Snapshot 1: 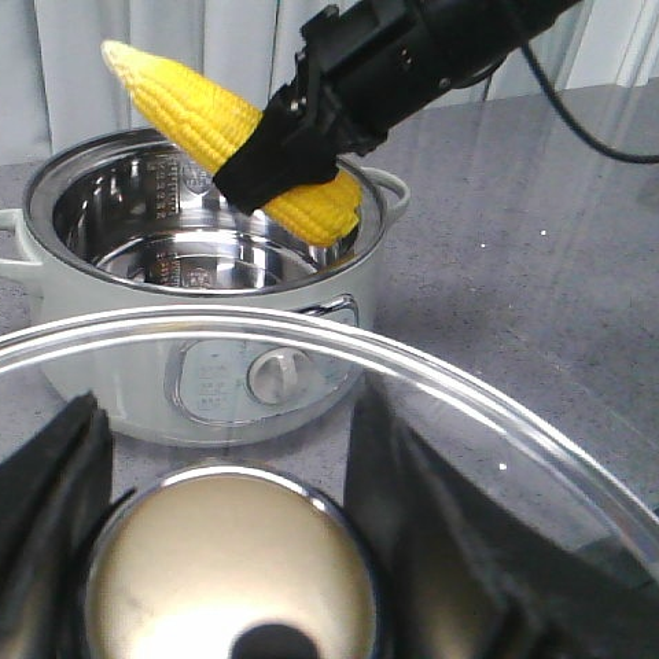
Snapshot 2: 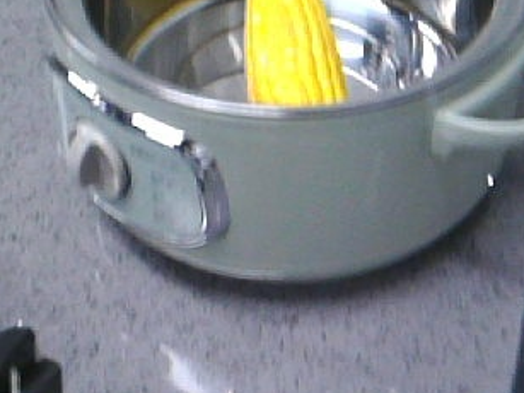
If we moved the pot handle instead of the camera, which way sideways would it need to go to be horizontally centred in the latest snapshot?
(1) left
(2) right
1

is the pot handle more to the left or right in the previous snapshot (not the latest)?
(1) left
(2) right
1

